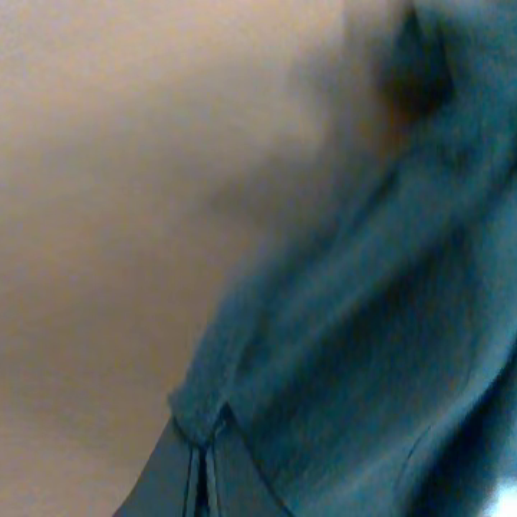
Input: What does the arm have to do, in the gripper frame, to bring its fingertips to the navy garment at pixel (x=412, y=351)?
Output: right: 102 mm, down: 70 mm and forward: 116 mm
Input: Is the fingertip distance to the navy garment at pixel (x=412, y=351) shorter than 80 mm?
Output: no
